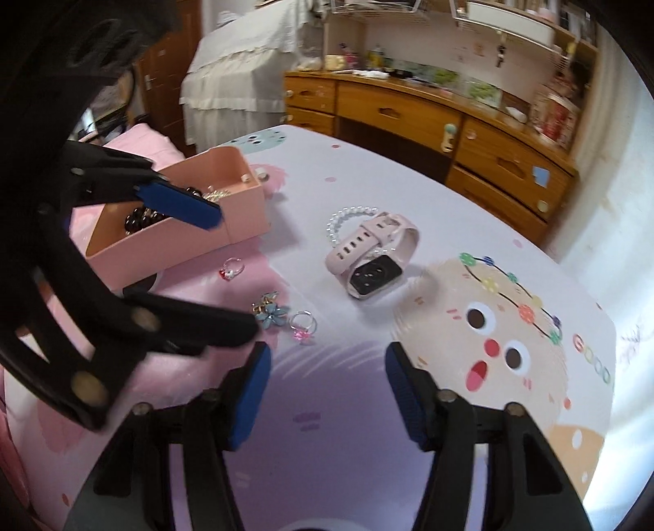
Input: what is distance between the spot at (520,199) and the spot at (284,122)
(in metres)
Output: about 1.071 m
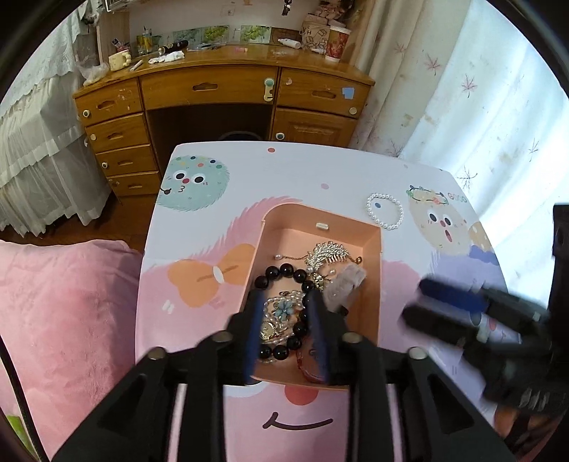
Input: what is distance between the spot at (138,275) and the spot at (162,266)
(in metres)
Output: about 0.314 m
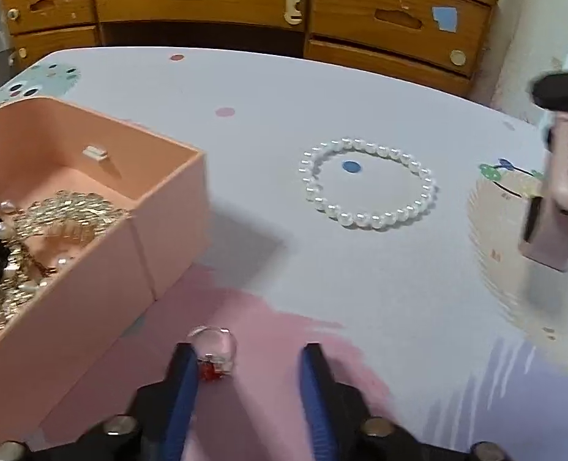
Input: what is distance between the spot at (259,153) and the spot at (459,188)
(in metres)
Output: about 0.118 m
